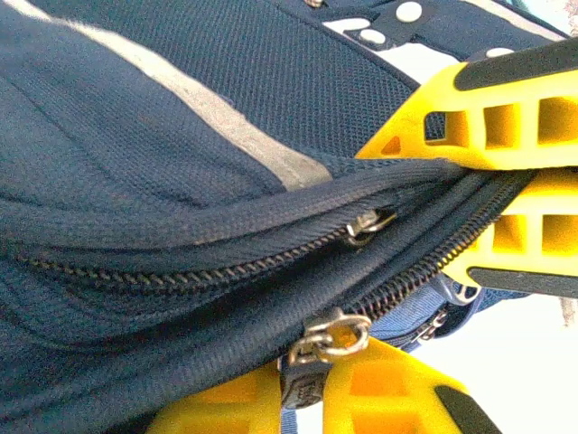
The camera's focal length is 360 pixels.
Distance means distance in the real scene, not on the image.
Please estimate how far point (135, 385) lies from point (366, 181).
Roughly 5.6 cm
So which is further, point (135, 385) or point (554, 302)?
Point (554, 302)
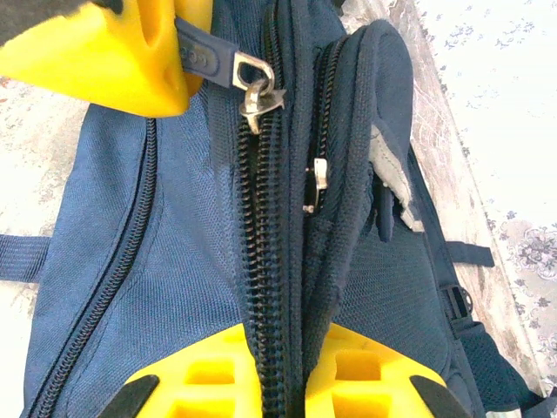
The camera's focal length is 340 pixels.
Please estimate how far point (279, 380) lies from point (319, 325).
Roughly 1.4 cm
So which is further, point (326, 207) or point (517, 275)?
Point (517, 275)
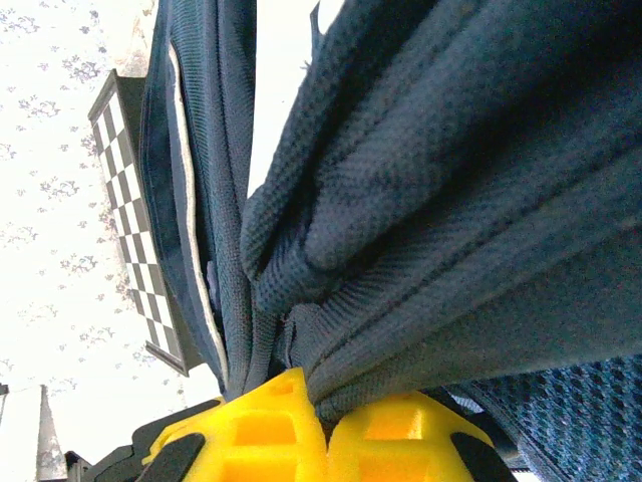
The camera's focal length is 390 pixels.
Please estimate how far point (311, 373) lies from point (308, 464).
Roughly 2.3 cm
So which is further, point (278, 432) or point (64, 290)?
Point (64, 290)
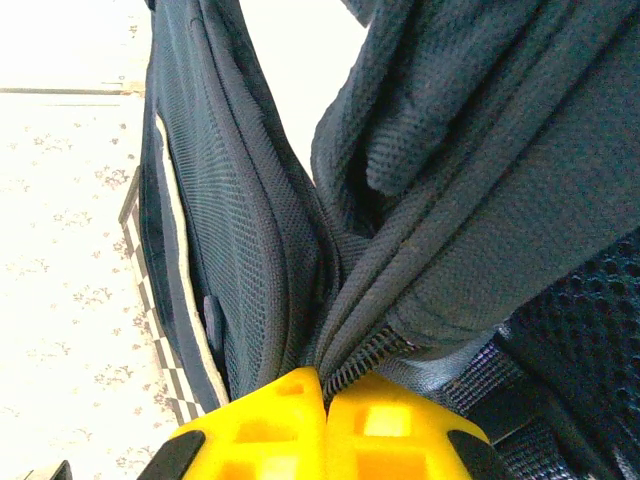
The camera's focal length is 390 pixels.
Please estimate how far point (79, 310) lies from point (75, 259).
Roughly 7.2 cm
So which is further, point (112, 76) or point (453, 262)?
Point (112, 76)
